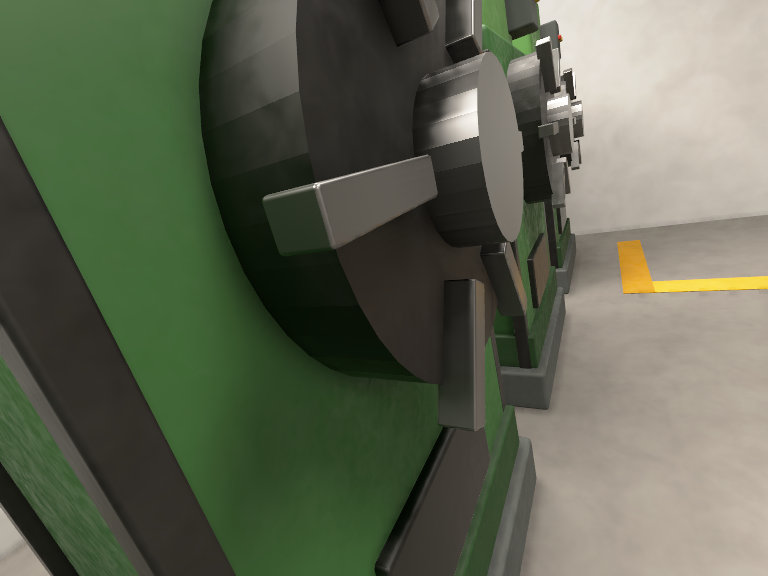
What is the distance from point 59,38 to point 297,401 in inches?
16.69

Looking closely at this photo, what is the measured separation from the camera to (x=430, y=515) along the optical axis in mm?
750

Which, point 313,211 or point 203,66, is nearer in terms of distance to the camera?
point 313,211

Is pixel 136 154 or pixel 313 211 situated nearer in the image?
pixel 313 211

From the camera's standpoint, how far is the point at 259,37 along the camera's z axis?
347 millimetres

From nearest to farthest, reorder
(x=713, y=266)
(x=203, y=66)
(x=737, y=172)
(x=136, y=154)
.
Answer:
(x=136, y=154) < (x=203, y=66) < (x=713, y=266) < (x=737, y=172)

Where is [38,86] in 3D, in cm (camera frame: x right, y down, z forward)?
(-26.0, -15.2, 28.1)

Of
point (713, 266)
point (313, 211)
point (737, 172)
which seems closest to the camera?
point (313, 211)

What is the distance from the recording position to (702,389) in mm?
1784

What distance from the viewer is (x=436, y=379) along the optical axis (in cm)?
53.8

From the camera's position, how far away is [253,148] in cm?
36.0

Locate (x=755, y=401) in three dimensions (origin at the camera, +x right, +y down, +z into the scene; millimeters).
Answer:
(1637, 500, 1647)

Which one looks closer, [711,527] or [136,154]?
[136,154]

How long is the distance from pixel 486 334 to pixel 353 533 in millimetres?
425

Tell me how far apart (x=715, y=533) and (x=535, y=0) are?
2.523 meters

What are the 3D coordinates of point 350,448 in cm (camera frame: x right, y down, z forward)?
(-5.3, 25.2, 58.6)

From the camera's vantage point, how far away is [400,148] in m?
0.477

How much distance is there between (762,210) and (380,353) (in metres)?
5.063

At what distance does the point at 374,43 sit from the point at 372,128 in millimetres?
105

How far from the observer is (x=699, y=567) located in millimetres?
1128

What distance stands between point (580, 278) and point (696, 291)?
0.839 metres

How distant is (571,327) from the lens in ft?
8.519

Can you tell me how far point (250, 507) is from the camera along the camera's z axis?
424 mm
